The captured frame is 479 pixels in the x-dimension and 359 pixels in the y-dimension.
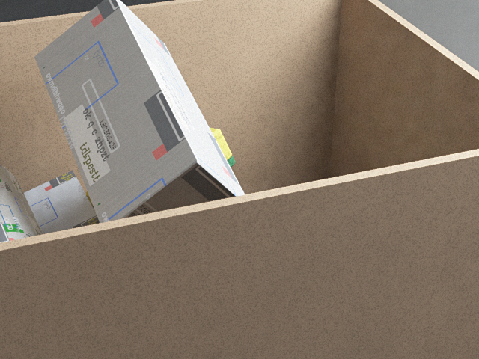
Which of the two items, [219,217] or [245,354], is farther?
[245,354]

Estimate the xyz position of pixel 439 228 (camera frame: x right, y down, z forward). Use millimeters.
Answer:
(122, 30, 675)

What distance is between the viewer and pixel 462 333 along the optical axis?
73.0 cm

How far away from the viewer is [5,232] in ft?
2.320

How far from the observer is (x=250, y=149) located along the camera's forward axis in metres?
0.957

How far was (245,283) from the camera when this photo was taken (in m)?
0.636

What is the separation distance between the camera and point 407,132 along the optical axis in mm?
856

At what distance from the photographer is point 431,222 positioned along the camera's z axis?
26.38 inches

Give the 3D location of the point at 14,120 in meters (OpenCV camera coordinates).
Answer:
(-0.174, -0.046, 0.856)

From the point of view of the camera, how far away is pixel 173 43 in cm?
87.8

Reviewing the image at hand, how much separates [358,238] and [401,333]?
0.292 feet

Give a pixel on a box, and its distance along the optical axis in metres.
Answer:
(131,118), 0.691 metres

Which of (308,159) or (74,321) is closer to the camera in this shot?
(74,321)

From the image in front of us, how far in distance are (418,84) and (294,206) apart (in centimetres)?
24.5

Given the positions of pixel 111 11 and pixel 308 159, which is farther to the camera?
pixel 308 159

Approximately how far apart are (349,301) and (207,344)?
93mm

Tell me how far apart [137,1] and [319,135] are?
56.6 centimetres

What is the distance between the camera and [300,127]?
3.169ft
